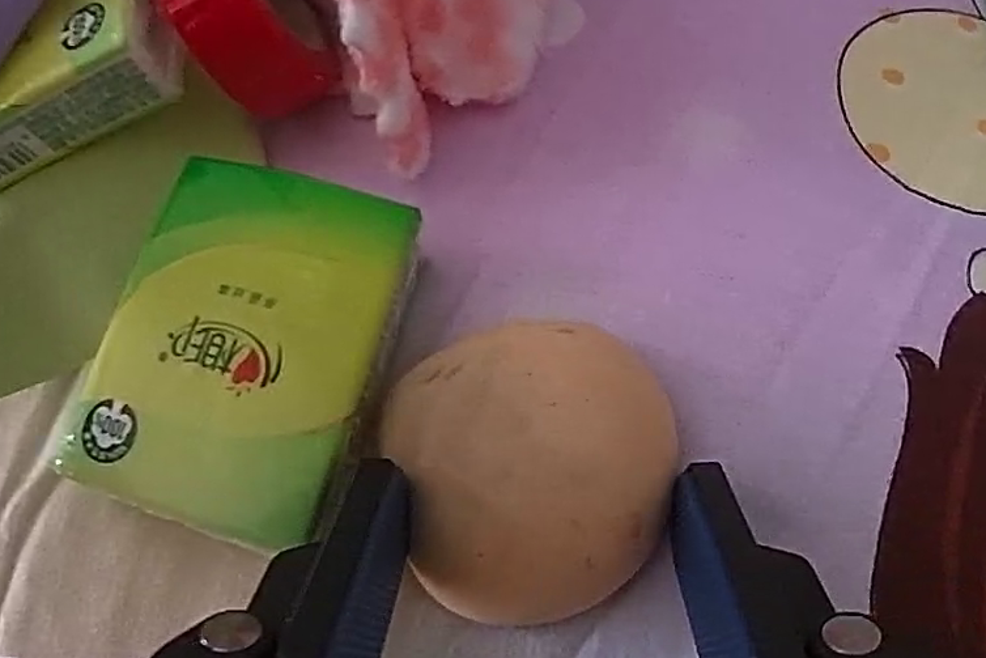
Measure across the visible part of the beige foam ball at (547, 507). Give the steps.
Actual size ≈ 4.8 cm
Edges: (497, 326), (578, 615)
Apparent size = √((578 - 497)² + (615 - 326)²) = 300 px
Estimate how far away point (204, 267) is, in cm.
13.1
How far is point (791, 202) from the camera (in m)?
0.16
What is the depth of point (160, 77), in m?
0.14
